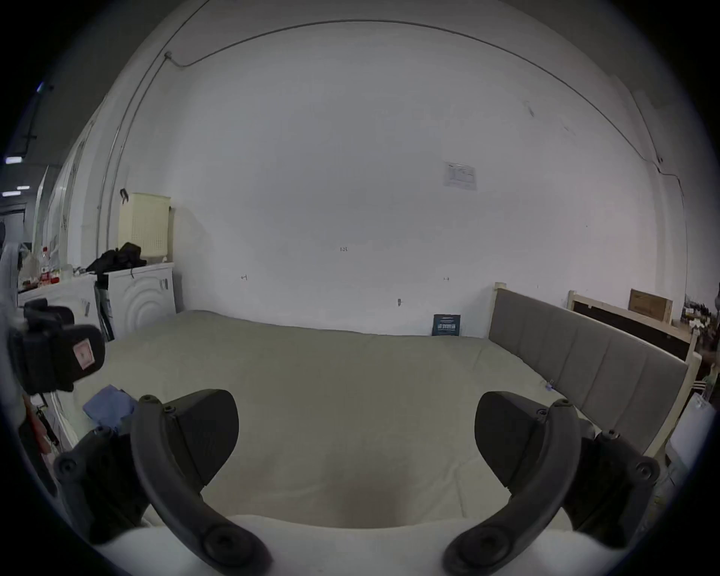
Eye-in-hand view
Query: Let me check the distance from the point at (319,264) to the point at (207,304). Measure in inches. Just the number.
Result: 35
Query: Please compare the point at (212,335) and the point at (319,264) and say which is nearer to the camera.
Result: point at (212,335)
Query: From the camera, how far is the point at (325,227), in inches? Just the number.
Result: 46
